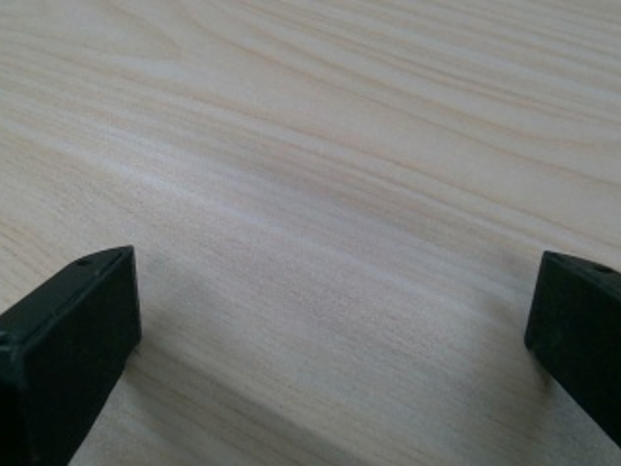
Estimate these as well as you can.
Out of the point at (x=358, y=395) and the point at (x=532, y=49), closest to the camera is the point at (x=358, y=395).
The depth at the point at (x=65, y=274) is 67 mm.
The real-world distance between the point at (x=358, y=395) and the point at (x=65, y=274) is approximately 66 mm.
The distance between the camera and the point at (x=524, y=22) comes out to 155 mm.
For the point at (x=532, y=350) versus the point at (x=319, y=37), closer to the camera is the point at (x=532, y=350).
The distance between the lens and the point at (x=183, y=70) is 138 mm.
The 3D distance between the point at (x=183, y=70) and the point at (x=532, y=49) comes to 120 mm.
